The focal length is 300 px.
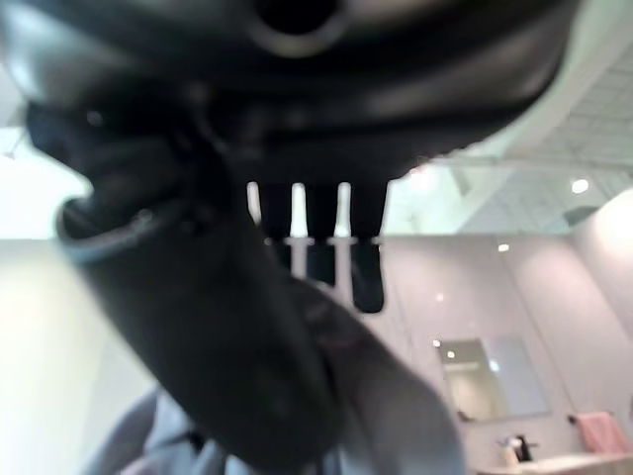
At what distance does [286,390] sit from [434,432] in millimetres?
48

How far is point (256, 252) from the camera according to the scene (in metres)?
0.07

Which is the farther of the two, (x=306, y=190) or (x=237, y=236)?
(x=306, y=190)

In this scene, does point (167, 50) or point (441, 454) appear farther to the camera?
point (441, 454)

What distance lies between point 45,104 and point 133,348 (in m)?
0.05

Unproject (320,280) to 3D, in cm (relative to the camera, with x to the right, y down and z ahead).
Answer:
(0.2, 1.4, 12.5)

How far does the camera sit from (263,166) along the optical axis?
68mm

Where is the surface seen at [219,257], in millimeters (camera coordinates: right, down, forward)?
(-19, 2, 60)

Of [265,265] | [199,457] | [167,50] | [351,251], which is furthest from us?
[351,251]

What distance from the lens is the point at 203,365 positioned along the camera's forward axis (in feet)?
0.21

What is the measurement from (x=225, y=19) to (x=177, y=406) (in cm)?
7.5

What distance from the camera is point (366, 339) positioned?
0.292 feet

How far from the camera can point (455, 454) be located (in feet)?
0.29

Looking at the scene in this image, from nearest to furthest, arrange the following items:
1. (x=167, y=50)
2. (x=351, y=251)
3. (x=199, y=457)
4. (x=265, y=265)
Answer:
(x=167, y=50), (x=265, y=265), (x=199, y=457), (x=351, y=251)

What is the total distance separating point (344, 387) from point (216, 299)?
46 millimetres

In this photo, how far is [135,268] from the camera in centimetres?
5.5

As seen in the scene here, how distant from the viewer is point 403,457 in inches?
3.37

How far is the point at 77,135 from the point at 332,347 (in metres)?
0.07

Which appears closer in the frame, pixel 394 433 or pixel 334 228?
pixel 394 433

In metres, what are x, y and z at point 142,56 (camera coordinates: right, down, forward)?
(-0.027, -0.030, 0.046)

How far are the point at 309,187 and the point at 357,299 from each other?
1.92 inches

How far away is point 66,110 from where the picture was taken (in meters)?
0.05

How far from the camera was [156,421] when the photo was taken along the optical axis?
0.10 m
